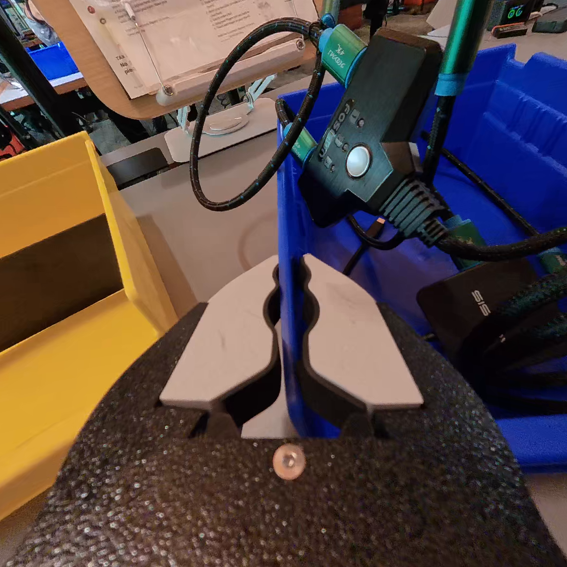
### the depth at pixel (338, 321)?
Approximately 0.086 m

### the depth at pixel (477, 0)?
Approximately 0.083 m

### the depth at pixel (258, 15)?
Approximately 0.339 m

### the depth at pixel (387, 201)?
Approximately 0.129 m

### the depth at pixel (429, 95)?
Approximately 0.111 m

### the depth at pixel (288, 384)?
Approximately 0.097 m

